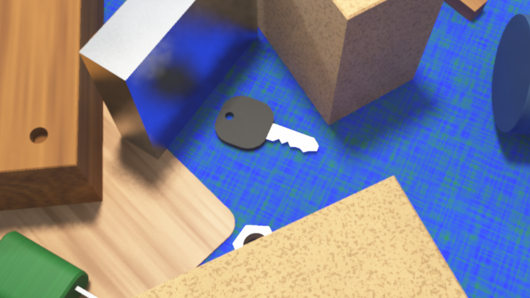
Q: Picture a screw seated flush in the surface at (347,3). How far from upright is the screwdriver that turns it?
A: 0 deg
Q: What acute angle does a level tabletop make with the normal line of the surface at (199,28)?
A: 0 deg
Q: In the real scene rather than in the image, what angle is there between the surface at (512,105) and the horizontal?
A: 90 deg
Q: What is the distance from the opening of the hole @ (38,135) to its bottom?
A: 5 mm
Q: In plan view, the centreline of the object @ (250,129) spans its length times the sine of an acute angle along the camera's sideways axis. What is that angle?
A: 67 deg
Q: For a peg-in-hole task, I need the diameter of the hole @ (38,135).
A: 7 mm
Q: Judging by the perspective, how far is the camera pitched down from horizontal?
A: 66 deg
